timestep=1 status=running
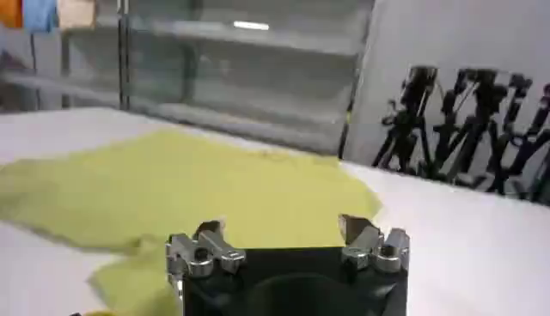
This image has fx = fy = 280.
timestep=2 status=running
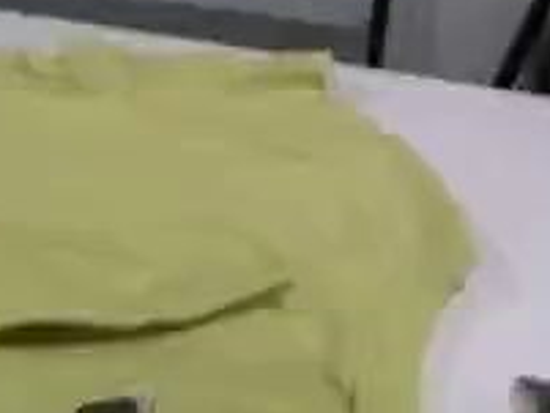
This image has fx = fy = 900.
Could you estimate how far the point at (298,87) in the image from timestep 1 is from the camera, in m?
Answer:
Around 1.46 meters.
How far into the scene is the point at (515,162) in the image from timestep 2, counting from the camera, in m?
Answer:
Around 0.46 meters.
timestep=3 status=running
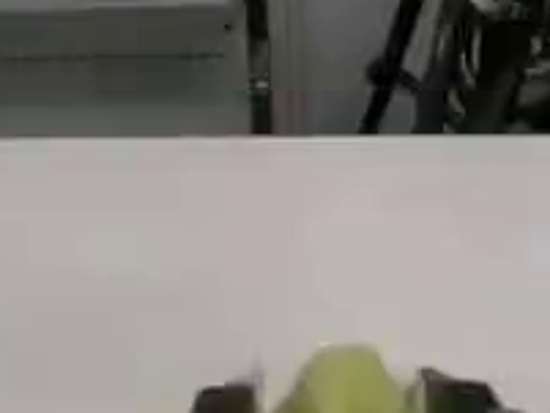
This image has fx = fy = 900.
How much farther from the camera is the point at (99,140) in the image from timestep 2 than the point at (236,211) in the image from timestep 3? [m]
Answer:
0.10 meters.
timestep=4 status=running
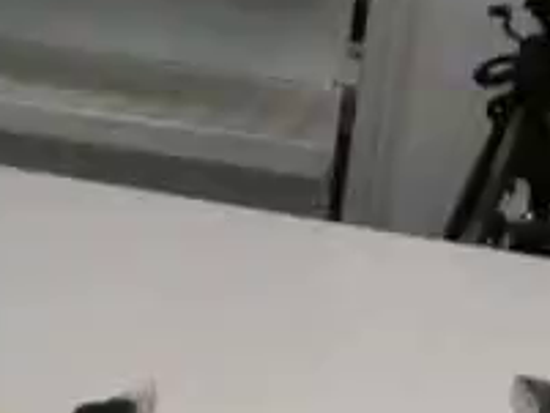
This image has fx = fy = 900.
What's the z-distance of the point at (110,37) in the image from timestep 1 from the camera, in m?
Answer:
Around 1.53 meters.
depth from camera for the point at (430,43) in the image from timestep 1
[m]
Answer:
Around 1.37 meters.
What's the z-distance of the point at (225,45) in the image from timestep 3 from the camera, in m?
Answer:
Around 1.15 meters.
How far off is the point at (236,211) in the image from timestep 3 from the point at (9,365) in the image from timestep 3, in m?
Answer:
Around 0.10 meters.
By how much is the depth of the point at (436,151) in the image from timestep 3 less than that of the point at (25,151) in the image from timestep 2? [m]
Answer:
0.06 meters.
